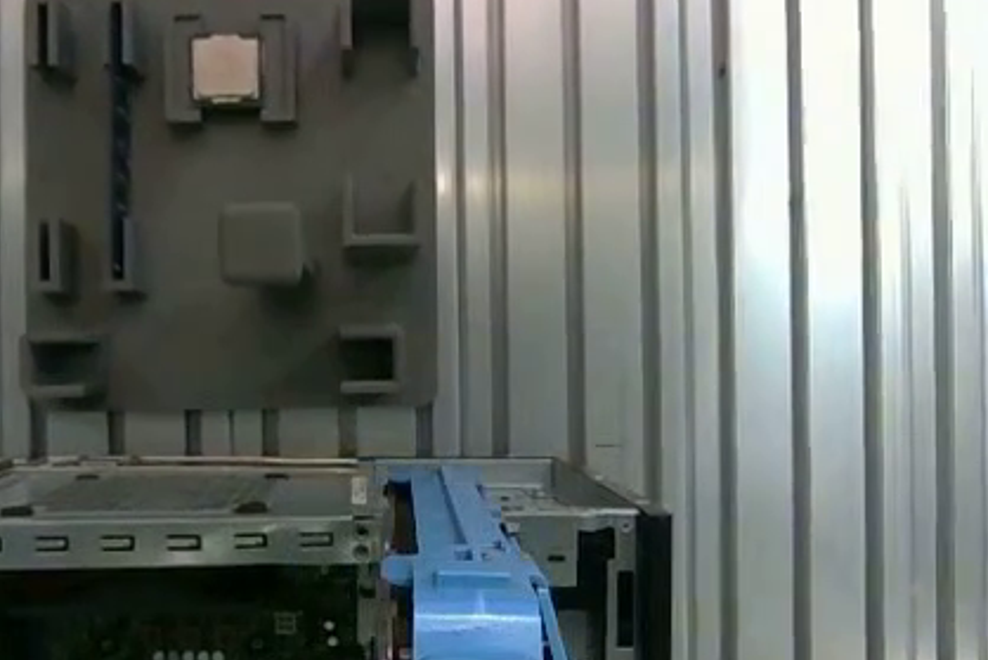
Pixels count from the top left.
**If a robot asked for the leftmost of the small square chip at (225, 69) and the blue plastic bracket picked the small square chip at (225, 69), did it make a mistake?**
no

**Judging sizes from this photo as if everything were the same distance away, would you overestimate or underestimate the size of the blue plastic bracket relative to the small square chip at (225, 69)?**
overestimate

**To guide a person at the camera from the small square chip at (225, 69) to the blue plastic bracket, do I say go right or left?**
right

**Which would a tape measure from the camera show a bigger reading for, the blue plastic bracket or the small square chip at (225, 69)?**
the small square chip

